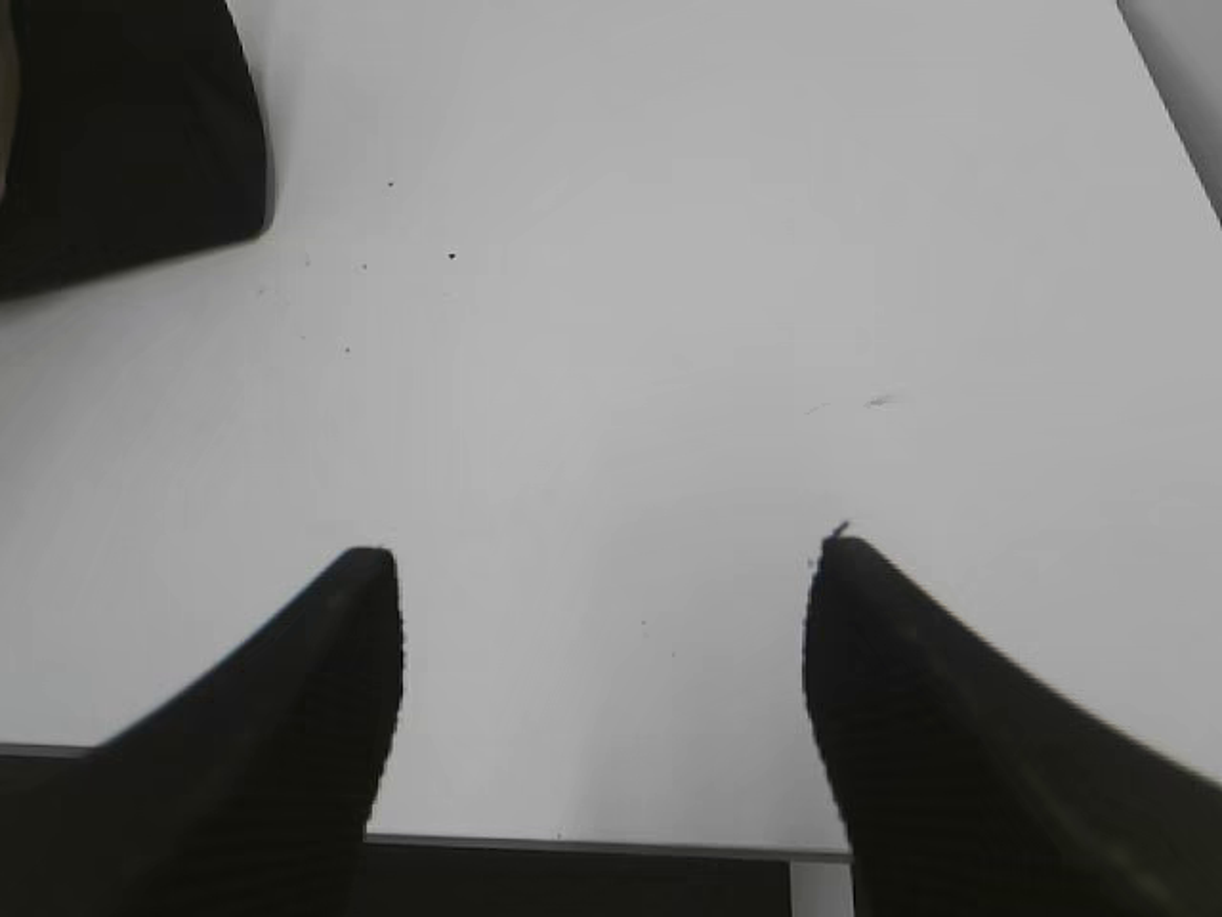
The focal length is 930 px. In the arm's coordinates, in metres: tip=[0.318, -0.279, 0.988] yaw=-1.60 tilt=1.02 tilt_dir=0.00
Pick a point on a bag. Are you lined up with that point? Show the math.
Bag: at (125, 134)
Going straight down, the gripper lands at: (631, 891)
Offset right in the image ≈ -0.233 m
Offset up in the image ≈ 0.325 m
Image right, in the arm's axes = (cos(yaw), sin(yaw)) = (cos(-1.60), sin(-1.60)) = (-0.029, -1.000)
Image up, in the arm's axes = (-sin(yaw), cos(yaw)) = (1.000, -0.029)
Move = offset right · image right + offset up · image up = -0.233 · (-0.029, -1.000) + 0.325 · (1.000, -0.029) = (0.332, 0.224) m
New position = tip + move = (0.318, -0.279) + (0.332, 0.224) = (0.650, -0.055) m
Distance to move = √(0.332² + 0.224²) = 0.400 m
Lined up (within 0.02 m)? 0.400 ≥ 0.02, so no
